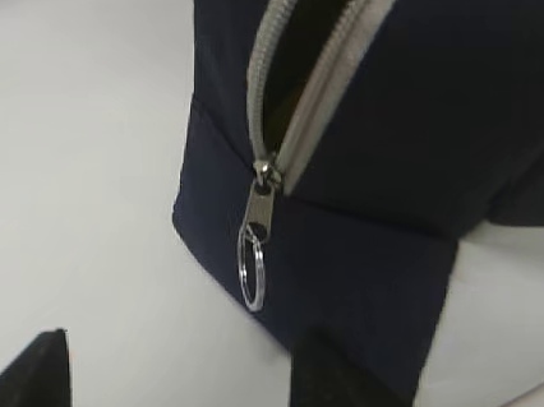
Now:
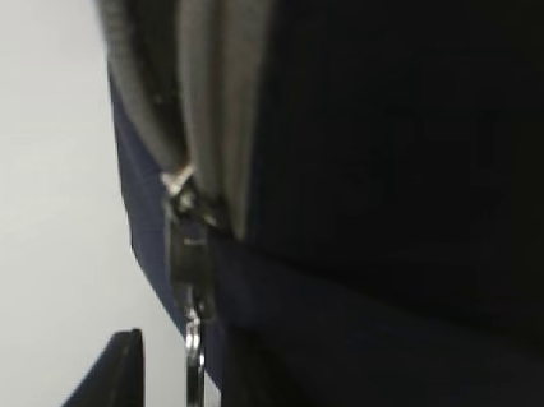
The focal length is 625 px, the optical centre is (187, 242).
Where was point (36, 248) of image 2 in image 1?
[89, 227]
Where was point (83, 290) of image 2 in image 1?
[131, 254]
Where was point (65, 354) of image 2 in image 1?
[128, 296]
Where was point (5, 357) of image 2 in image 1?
[85, 301]
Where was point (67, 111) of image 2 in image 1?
[90, 127]
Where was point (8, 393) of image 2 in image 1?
[93, 323]
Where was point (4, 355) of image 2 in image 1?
[84, 299]
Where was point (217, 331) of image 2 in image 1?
[265, 251]
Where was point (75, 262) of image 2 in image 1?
[121, 235]
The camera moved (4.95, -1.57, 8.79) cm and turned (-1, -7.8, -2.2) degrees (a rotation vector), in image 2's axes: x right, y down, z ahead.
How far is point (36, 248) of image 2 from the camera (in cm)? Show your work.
Same point in image 1: (89, 227)
Lens distortion: small
Corrected for the turn = (89, 227) rotated by (1, 7.8, 2.2) degrees = (176, 214)
Parallax in x = 176 - 36 = 140 px
Pixels from centre = 176 - 187 = -11 px
Depth = (focal length * move right - pixels from centre * move ahead) / parallax = (625 * 4.95 - (-11) * 8.79) / 140 = (3093.75 - (-96.69)) / 140 = 3190.44 / 140 = 22.8 cm
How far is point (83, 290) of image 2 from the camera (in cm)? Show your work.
Same point in image 1: (131, 254)
Lens distortion: small
Corrected for the turn = (131, 254) rotated by (1, 7.8, 2.2) degrees = (216, 243)
Parallax in x = 216 - 83 = 133 px
Pixels from centre = 216 - 187 = 29 px
Depth = (focal length * move right - pixels from centre * move ahead) / parallax = (625 * 4.95 - 29 * 8.79) / 133 = (3093.75 - 254.91) / 133 = 2838.84 / 133 = 21.3 cm
